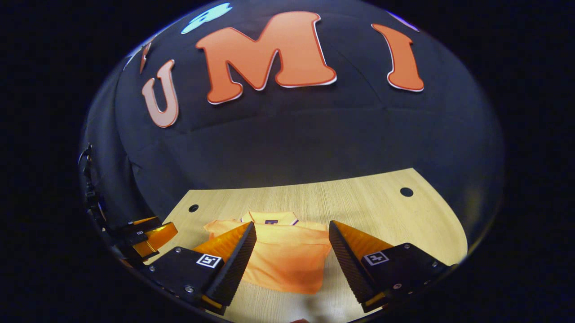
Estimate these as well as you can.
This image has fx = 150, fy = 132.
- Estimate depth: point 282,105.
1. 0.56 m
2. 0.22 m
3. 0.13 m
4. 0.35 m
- 4. 0.35 m
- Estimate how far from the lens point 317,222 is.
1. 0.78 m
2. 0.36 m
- 2. 0.36 m
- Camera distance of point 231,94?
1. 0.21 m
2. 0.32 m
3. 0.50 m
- 2. 0.32 m
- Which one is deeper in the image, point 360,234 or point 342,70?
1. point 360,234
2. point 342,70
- 2. point 342,70
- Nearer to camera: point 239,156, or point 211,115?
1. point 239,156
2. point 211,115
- 2. point 211,115
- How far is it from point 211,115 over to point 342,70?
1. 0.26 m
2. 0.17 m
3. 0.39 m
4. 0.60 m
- 3. 0.39 m
